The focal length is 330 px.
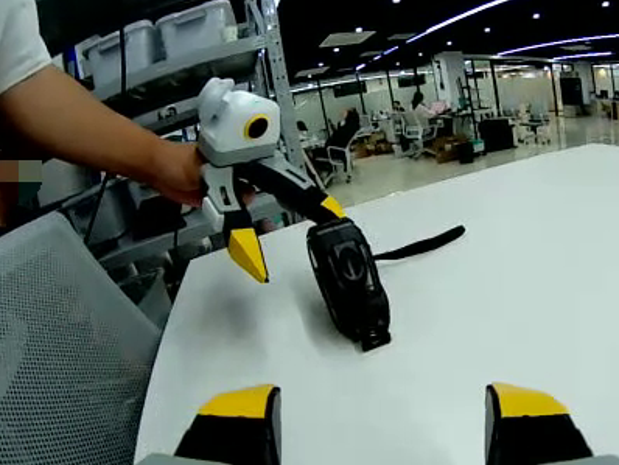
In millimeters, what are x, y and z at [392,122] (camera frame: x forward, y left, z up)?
(5299, -1371, 1910)

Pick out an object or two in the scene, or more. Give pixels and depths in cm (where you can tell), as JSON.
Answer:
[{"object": "tape measure", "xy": [350, 280], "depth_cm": 24.0}, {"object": "mesh chair", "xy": [8, 364]}]

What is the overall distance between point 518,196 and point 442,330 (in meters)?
0.350

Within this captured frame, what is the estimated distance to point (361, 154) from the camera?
5621 millimetres

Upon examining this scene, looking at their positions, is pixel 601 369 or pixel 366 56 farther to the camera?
pixel 366 56

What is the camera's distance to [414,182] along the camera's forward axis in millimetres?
3586

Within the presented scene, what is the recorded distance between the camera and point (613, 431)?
9.0cm

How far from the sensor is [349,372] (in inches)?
8.61

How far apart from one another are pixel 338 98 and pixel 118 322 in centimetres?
586.6

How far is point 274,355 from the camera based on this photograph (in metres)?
0.262

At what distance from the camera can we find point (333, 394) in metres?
0.203

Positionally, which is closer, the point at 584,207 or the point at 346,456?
the point at 346,456

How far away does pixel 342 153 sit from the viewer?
14.603 feet

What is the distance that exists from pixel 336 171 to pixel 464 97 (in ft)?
8.833

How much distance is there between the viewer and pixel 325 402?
7.77 inches

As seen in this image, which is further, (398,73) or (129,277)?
(398,73)

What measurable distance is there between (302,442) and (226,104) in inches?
11.02

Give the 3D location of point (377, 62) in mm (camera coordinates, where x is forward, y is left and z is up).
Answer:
(5343, -1097, 3099)
